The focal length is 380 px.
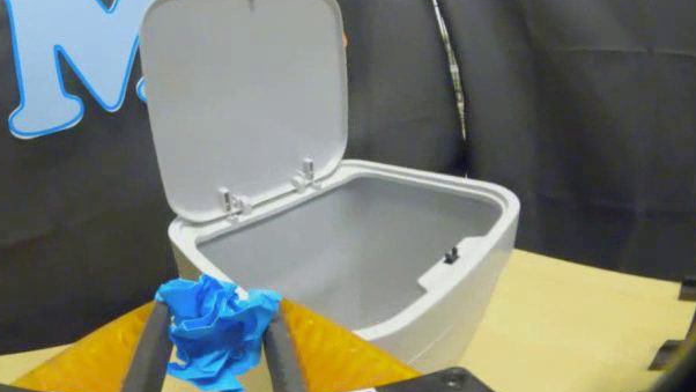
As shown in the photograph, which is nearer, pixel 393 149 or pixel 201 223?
pixel 201 223

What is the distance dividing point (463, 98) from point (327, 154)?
35.79 inches

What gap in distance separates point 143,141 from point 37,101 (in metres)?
0.23

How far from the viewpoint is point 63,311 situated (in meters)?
0.57

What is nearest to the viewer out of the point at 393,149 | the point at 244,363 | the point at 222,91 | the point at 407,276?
the point at 244,363

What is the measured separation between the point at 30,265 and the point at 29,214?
121 mm

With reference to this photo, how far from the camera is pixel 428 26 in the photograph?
1120mm

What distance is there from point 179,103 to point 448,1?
108.4 cm

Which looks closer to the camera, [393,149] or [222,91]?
[222,91]

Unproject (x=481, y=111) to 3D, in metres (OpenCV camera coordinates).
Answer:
(0.453, -0.279, 1.135)

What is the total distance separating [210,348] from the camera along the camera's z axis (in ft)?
0.40

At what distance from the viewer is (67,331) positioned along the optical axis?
58.0cm

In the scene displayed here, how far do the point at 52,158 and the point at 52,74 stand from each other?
0.18 m

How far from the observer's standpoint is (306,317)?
0.427 ft

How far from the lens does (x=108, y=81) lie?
0.55 m

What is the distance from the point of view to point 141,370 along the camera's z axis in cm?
8.0

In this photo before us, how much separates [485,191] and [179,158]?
11.49 inches

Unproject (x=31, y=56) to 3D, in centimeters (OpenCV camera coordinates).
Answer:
(-54.3, -27.3, 42.8)

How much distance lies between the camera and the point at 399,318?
0.712 ft

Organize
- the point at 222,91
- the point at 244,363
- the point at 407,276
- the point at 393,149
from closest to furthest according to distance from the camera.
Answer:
the point at 244,363 < the point at 222,91 < the point at 407,276 < the point at 393,149

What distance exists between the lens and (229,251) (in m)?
0.35

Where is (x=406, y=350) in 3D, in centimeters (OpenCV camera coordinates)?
(4.9, 11.9, 23.4)

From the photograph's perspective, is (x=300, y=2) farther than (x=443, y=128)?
No
